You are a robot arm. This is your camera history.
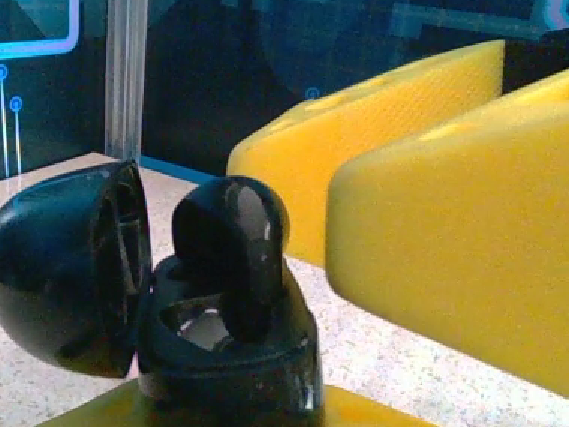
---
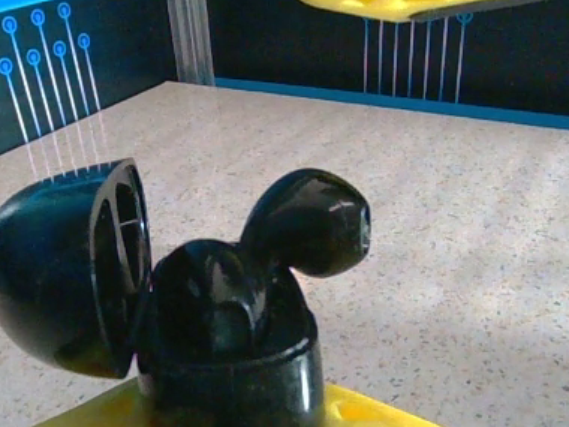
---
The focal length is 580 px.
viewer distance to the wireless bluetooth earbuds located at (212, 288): 6 cm
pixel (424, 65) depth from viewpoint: 67 cm
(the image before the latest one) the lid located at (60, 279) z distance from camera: 6 cm
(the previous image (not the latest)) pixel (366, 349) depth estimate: 45 cm
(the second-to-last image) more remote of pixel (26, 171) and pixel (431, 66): Pixel (26, 171)
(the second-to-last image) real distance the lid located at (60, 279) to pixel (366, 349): 42 cm
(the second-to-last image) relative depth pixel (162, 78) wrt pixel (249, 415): 73 cm
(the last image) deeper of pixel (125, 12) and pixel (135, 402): Pixel (125, 12)
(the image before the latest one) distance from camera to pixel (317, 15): 67 cm
